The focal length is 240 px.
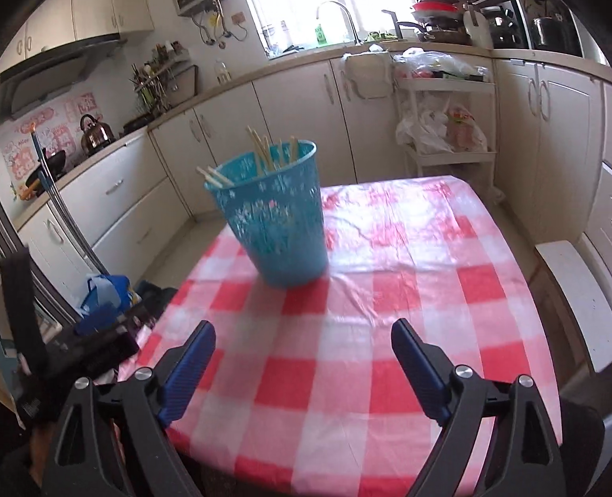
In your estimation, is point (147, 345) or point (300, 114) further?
point (300, 114)

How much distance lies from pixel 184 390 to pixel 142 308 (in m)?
0.116

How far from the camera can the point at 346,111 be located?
952 millimetres

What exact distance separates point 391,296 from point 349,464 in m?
0.188

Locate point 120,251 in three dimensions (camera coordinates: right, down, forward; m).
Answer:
(-0.973, 0.006, 1.010)

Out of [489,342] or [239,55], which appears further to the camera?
[239,55]

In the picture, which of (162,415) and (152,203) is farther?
(152,203)

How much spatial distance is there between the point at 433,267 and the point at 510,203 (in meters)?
0.960

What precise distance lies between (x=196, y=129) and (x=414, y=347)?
4.640ft

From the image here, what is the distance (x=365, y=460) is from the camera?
135mm

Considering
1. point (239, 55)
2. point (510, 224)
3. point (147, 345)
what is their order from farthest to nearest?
point (239, 55) > point (510, 224) > point (147, 345)

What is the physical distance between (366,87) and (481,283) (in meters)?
0.847

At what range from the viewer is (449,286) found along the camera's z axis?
0.822ft

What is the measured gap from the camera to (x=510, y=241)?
2.374 ft

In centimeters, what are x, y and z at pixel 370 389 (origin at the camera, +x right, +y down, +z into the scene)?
(5.9, 12.7, 18.8)

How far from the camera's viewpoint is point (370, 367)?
207 mm

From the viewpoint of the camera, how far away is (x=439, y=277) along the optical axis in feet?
0.870

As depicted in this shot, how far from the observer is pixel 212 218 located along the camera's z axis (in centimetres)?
154.9

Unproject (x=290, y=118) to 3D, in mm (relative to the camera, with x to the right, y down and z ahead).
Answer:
(-69, -613, 1030)

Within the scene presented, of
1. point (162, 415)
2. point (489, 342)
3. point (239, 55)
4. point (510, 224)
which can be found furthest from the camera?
point (239, 55)

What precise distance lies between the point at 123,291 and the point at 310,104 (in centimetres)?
105.1

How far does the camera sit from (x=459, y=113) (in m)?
0.743

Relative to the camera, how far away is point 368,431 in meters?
0.156
